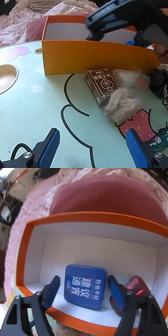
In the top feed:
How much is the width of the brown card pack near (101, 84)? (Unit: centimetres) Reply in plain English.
The real-world width of the brown card pack near (101, 84) is close to 4.2 cm.
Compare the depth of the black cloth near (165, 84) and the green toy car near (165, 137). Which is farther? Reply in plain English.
Depth comparison of the black cloth near (165, 84) and the green toy car near (165, 137): the farther is the black cloth.
